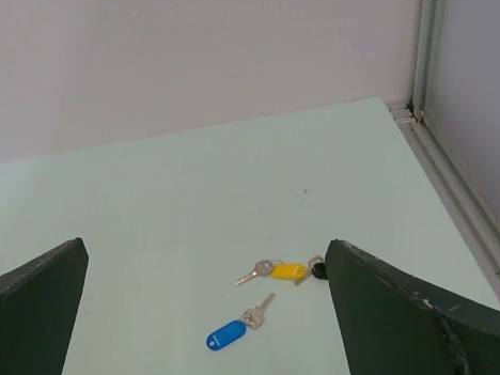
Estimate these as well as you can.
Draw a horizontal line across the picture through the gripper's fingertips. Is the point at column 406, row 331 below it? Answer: Yes.
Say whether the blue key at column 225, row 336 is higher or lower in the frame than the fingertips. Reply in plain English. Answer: The blue key at column 225, row 336 is lower in the frame.
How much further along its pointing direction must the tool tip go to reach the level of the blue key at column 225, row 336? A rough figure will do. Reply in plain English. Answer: To be level with the blue key at column 225, row 336, the gripper must still advance 97 mm.
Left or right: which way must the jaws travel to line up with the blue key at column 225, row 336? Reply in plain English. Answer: With the gripper as reference, the blue key at column 225, row 336 sits to the right.
